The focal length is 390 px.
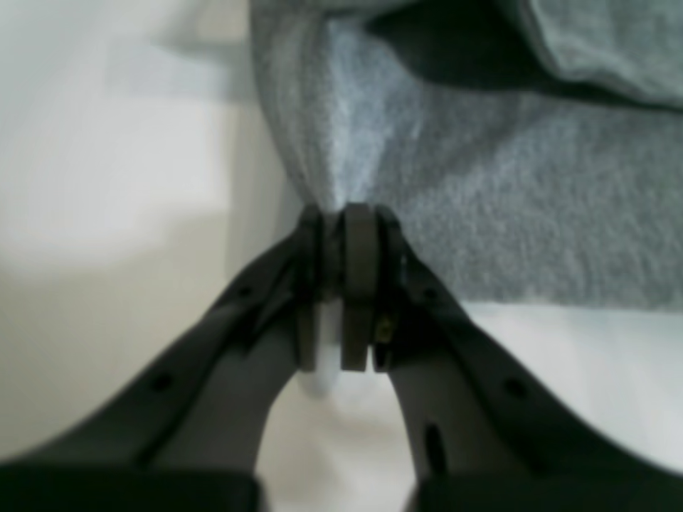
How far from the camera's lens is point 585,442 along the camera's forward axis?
0.052 meters

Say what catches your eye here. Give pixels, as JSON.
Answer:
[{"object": "grey cloth", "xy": [516, 193]}]

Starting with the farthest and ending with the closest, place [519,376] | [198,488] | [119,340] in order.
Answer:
[119,340] > [519,376] > [198,488]

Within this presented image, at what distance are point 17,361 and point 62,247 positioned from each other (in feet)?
0.136

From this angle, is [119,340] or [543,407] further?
[119,340]

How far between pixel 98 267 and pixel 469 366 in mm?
128

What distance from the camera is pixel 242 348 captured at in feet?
0.241

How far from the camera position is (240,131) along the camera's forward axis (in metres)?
0.140

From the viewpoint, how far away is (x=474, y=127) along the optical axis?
0.142 metres

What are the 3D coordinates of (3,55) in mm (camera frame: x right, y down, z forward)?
(-145, -86, 164)

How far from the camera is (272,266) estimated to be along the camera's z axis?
3.69 inches

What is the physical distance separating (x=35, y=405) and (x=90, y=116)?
0.107 meters

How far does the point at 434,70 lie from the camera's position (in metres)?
0.146

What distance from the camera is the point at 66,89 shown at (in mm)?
154

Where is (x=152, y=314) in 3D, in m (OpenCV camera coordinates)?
(-0.063, 0.020, 0.128)

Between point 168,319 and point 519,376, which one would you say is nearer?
point 519,376

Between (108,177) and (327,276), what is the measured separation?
0.099 metres

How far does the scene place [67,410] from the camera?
125mm
